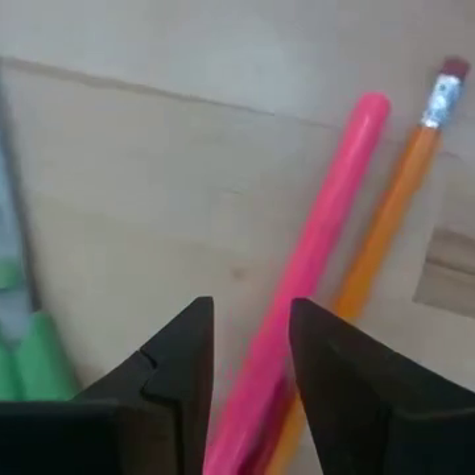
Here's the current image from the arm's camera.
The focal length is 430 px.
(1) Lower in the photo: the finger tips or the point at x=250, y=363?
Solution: the point at x=250, y=363
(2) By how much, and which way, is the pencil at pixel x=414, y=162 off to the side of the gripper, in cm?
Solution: right 4.9 centimeters
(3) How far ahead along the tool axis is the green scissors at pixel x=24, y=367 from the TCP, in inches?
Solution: about 0.9 inches
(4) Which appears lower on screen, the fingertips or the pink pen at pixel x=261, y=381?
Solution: the pink pen at pixel x=261, y=381
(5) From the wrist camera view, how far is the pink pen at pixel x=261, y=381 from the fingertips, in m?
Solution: about 0.032 meters
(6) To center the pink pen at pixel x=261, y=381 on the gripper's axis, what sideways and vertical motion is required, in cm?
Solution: right 0.5 centimeters, then down 3.0 centimeters
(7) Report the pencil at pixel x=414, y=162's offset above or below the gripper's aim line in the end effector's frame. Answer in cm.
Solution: up 3.3 centimeters
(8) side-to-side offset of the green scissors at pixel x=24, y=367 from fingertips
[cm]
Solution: left 7.3 centimeters
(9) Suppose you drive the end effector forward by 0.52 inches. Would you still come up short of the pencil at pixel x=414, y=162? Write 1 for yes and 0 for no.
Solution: 1
